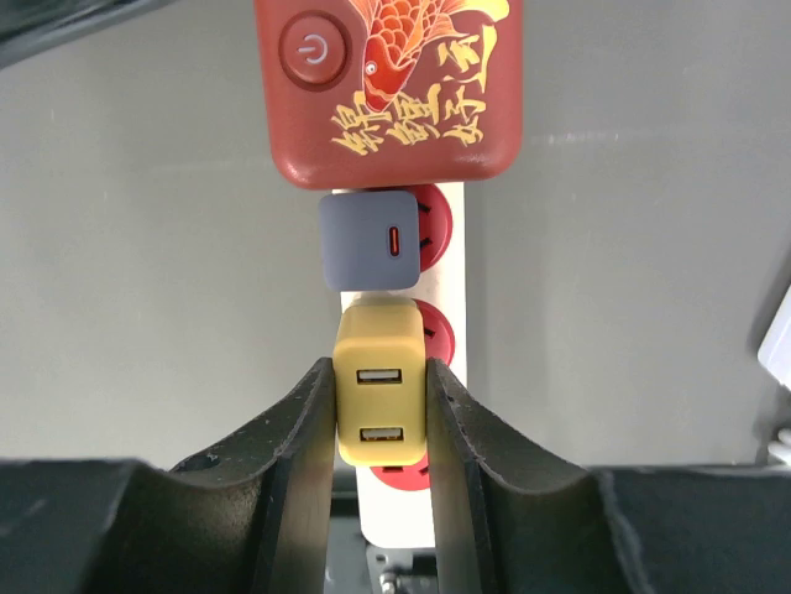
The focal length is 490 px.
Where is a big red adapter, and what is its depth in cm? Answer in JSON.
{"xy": [389, 87], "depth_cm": 10.2}
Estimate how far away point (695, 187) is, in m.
0.203
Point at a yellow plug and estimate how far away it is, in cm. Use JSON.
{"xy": [381, 402], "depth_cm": 13.2}
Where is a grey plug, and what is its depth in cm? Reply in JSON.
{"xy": [375, 241], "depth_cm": 13.6}
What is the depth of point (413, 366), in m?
0.131
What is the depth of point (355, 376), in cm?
13.1
